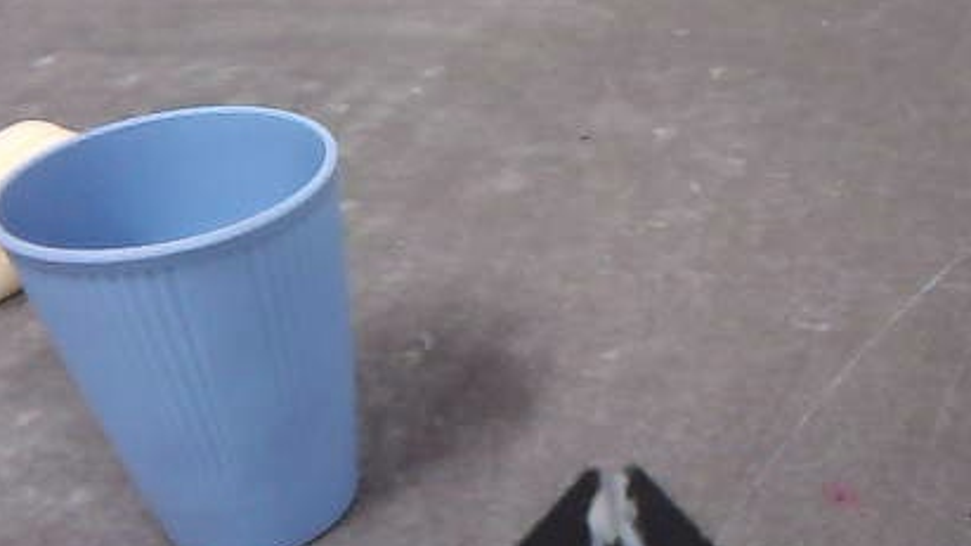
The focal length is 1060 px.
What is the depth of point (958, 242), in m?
0.414
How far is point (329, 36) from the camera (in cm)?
66.9
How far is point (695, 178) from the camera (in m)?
0.475
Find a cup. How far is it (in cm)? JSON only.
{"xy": [194, 336], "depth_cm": 24.3}
